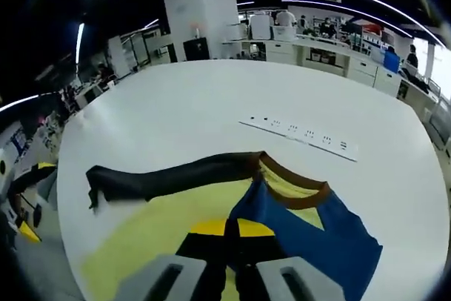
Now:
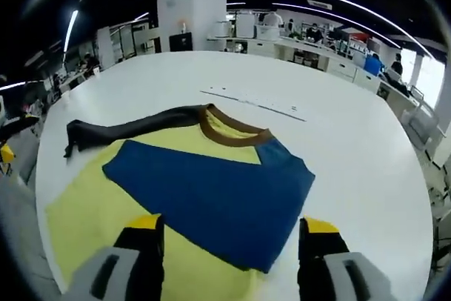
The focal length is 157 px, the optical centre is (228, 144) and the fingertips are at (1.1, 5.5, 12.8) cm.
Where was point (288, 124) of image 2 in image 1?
[339, 167]
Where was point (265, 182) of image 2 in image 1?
[332, 251]
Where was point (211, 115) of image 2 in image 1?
[264, 166]
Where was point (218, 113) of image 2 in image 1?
[272, 164]
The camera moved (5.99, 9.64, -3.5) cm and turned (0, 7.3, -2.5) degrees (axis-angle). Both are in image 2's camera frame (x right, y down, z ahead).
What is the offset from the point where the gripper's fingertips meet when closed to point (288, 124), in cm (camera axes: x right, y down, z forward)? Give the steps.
Match in image 1: (339, 167)
Lens distortion: too large to triangulate
Depth by eye ≈ 30.7 cm
Right of the camera ≈ 12.4 cm
Down from the camera ≈ -4.3 cm
From the fingertips = (right, down, depth) − fingertips = (12.4, -4.3, 30.7) − (1.1, 5.5, 12.8) = (11.3, -9.8, 17.9) cm
Between the fingers? no
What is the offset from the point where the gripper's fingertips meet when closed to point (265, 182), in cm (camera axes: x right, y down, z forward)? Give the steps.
Match in image 1: (332, 251)
Lens distortion: too large to triangulate
Depth by eye ≈ 20.0 cm
Right of the camera ≈ 4.9 cm
Down from the camera ≈ 4.9 cm
From the fingertips = (right, down, depth) − fingertips = (4.9, 4.9, 20.0) − (1.1, 5.5, 12.8) = (3.8, -0.6, 7.2) cm
Between the fingers? no
